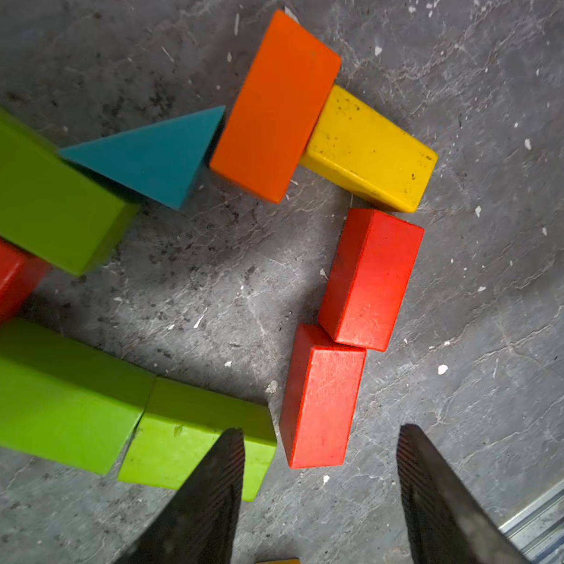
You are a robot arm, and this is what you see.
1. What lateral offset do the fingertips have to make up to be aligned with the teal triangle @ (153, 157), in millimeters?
Left 58 mm.
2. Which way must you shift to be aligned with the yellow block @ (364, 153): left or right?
Right.
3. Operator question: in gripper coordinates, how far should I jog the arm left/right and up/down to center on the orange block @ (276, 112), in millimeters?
Left 17 mm, up 84 mm.
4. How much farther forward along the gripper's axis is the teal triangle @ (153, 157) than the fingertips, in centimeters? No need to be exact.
5 cm.
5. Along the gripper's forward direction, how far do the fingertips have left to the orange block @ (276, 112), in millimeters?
69 mm.
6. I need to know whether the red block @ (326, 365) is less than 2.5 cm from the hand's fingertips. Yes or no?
No.
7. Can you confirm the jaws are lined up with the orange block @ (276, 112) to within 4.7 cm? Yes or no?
No.
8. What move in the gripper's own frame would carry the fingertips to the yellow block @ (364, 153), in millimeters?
Right 18 mm, up 69 mm, forward 79 mm.
